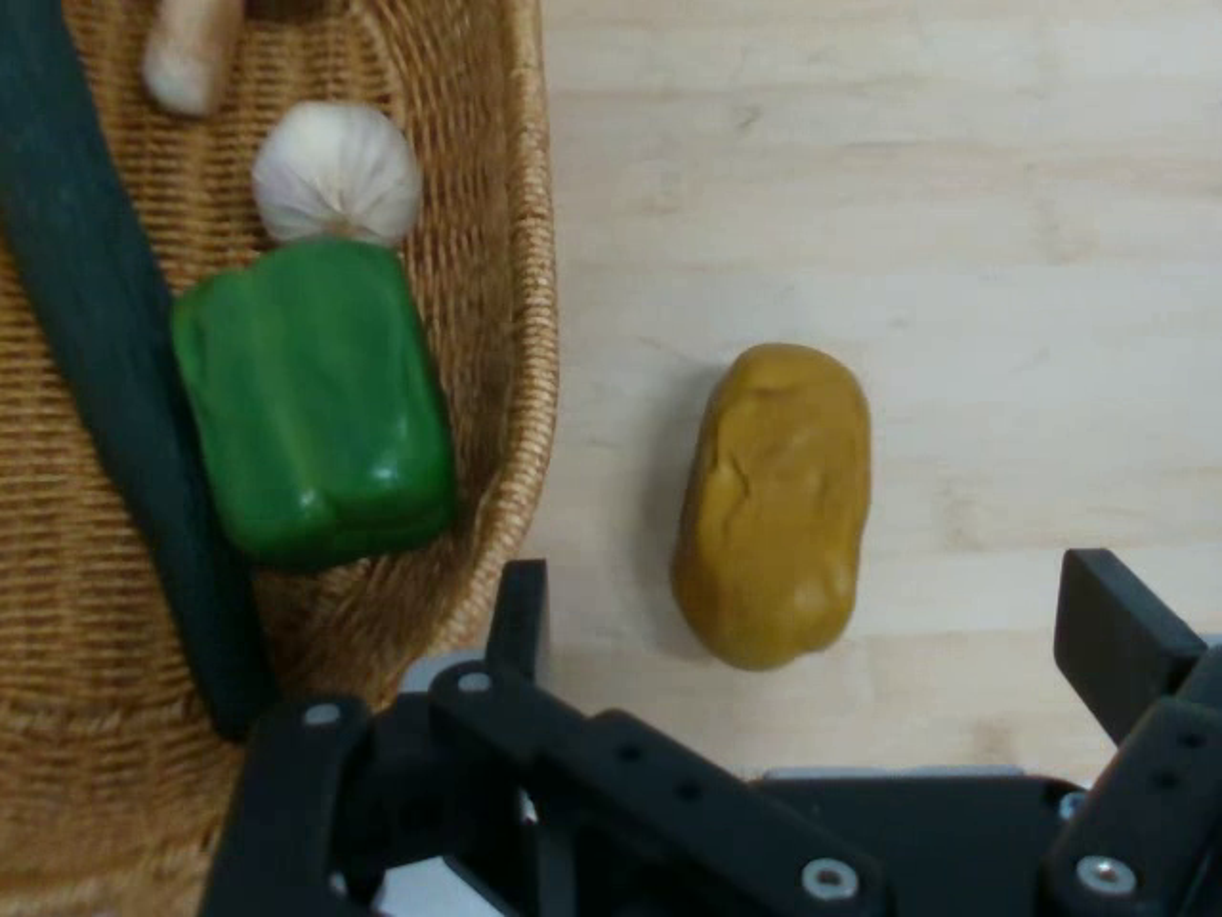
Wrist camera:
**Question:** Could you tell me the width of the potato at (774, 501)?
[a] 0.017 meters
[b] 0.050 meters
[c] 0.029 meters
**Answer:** [b] 0.050 meters

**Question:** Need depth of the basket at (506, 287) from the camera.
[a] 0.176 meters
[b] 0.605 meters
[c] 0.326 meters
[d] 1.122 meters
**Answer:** [c] 0.326 meters

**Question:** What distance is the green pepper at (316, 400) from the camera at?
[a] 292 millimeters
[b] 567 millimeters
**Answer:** [a] 292 millimeters

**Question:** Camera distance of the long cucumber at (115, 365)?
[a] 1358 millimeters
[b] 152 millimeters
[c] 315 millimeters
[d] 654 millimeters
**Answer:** [c] 315 millimeters

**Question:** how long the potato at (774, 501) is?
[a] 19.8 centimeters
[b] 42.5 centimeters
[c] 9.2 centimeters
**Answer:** [c] 9.2 centimeters

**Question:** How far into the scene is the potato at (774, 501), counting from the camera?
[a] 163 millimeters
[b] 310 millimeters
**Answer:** [b] 310 millimeters

